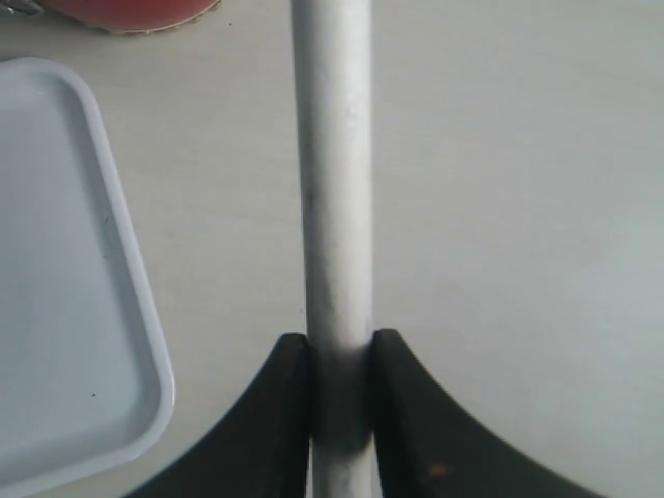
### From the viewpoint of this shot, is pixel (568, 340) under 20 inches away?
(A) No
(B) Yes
B

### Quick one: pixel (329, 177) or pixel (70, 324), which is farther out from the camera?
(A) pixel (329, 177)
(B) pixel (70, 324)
B

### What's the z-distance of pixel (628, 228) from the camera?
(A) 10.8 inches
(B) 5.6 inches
A

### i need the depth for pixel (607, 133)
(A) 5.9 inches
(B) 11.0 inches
B

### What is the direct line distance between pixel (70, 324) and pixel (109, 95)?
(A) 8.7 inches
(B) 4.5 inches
B

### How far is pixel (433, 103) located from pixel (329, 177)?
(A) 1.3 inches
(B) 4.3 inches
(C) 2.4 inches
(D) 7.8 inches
D

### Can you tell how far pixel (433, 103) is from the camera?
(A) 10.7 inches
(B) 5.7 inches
A

